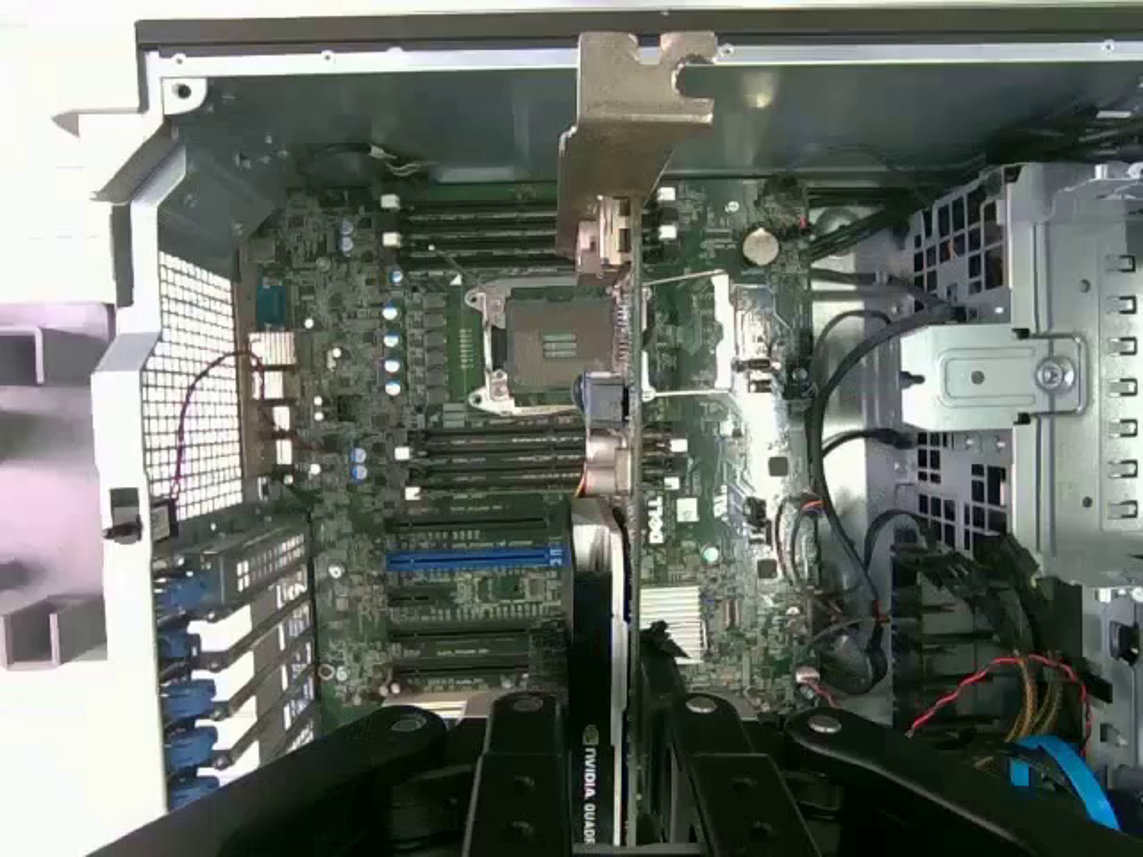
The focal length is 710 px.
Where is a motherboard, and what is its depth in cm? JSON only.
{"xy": [425, 418], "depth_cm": 38.9}
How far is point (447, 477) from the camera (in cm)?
38.8
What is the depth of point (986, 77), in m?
0.264
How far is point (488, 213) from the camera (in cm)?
38.5
